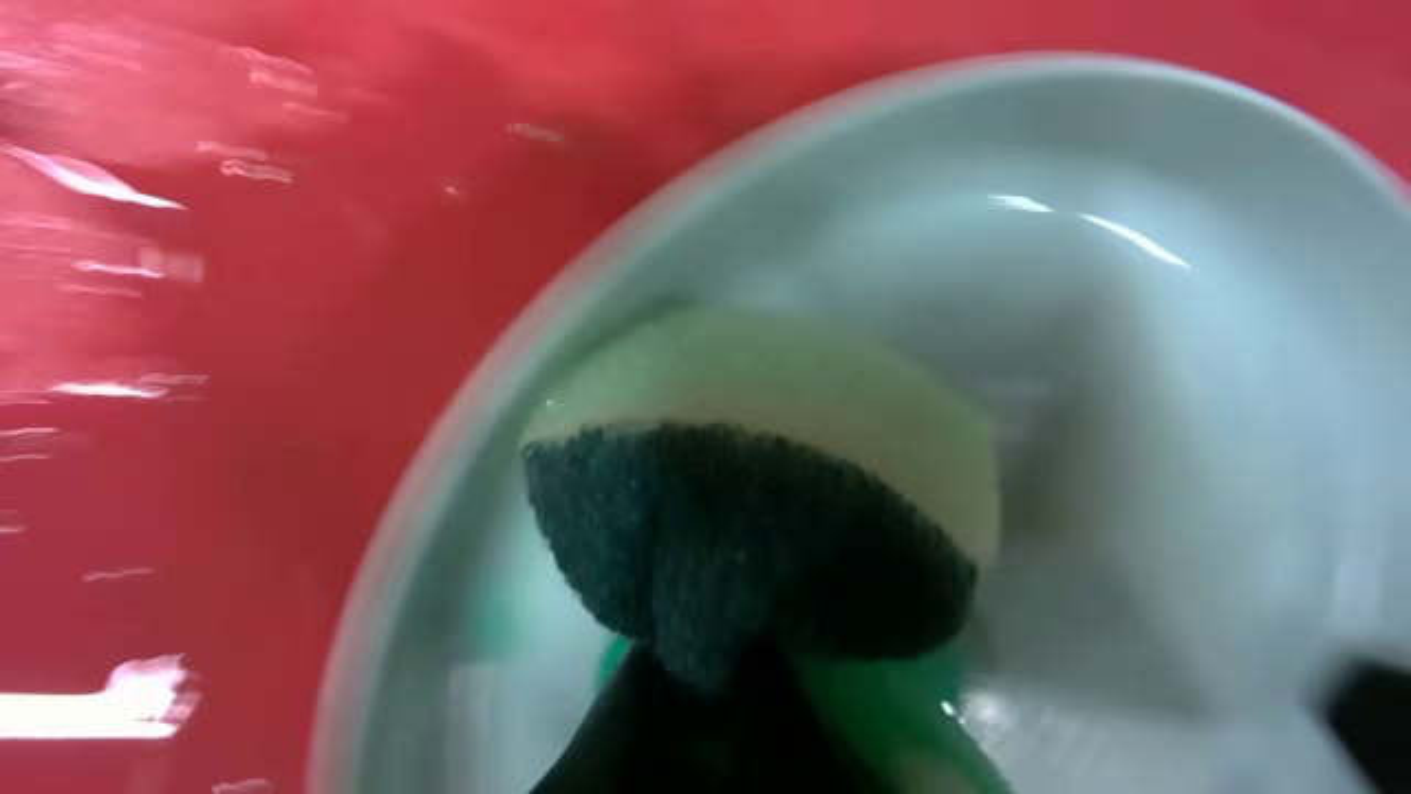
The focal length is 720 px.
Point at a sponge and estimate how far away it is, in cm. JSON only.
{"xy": [761, 481], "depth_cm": 8.9}
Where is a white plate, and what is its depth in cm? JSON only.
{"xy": [1090, 223], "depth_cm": 10.4}
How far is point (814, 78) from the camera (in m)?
0.093
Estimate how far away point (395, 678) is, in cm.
9.4
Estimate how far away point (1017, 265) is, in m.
0.103
